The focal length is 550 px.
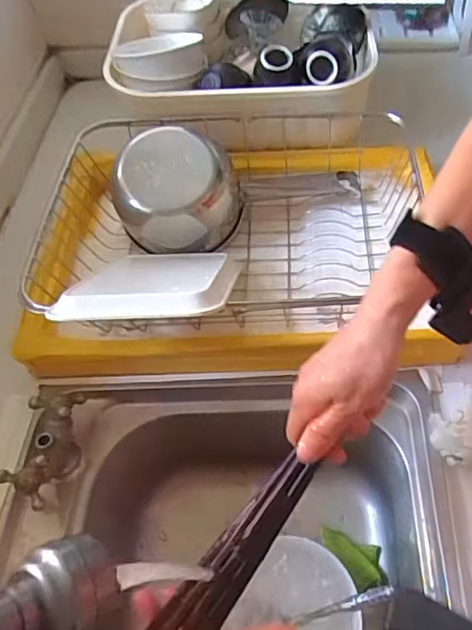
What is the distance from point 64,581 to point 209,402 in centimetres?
32.7

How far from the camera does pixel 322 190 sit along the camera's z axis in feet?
2.172

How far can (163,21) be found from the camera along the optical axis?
724mm

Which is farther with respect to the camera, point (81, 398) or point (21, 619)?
point (81, 398)

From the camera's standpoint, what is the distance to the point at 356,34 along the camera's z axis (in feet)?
2.257

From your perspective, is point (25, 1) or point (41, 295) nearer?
point (41, 295)

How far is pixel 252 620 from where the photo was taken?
531mm

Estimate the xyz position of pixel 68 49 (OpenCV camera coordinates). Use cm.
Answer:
(-26.3, -42.9, 91.8)

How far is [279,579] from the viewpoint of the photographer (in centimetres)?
54.9

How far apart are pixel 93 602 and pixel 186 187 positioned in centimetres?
41.7

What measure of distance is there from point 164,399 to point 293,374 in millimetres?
135

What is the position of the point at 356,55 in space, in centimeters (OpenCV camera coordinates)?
(16.0, -34.3, 69.8)

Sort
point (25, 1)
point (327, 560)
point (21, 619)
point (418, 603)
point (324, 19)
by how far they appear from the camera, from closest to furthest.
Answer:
point (21, 619)
point (418, 603)
point (327, 560)
point (324, 19)
point (25, 1)

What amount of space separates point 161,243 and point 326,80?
0.267 metres

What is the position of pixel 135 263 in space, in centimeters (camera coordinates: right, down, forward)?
(-10.4, -5.7, 61.2)

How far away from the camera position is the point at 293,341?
531mm

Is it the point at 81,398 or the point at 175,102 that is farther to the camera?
the point at 175,102

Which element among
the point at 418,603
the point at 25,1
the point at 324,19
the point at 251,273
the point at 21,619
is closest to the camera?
the point at 21,619

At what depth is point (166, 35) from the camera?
73.8 cm

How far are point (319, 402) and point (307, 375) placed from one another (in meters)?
0.024

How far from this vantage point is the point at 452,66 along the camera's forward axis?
33.57 inches

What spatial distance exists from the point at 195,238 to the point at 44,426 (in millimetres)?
241

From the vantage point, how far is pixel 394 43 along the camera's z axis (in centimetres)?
86.6
